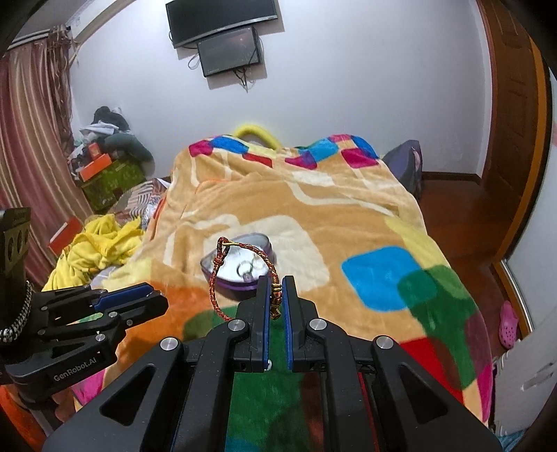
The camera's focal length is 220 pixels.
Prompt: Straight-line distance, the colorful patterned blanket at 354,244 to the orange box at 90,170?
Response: About 68.4in.

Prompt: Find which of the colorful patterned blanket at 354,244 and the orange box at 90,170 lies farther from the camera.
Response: The orange box.

